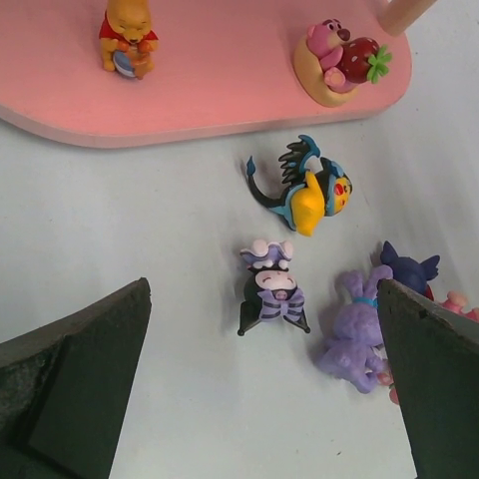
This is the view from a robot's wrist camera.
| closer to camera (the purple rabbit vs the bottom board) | The bottom board. |
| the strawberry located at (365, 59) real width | 1.3 inches. |
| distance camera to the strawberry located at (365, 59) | 10.8 inches. |
